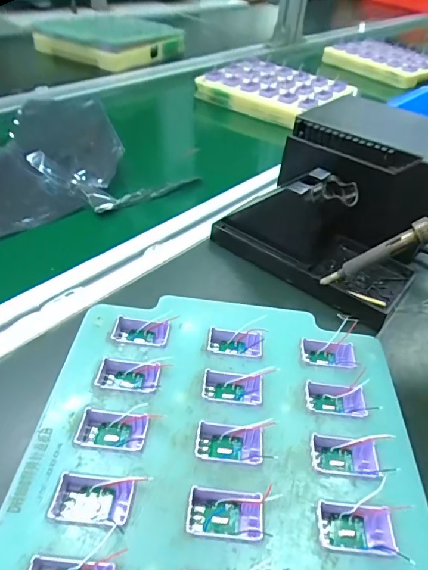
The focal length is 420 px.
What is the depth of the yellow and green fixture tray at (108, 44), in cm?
73.6
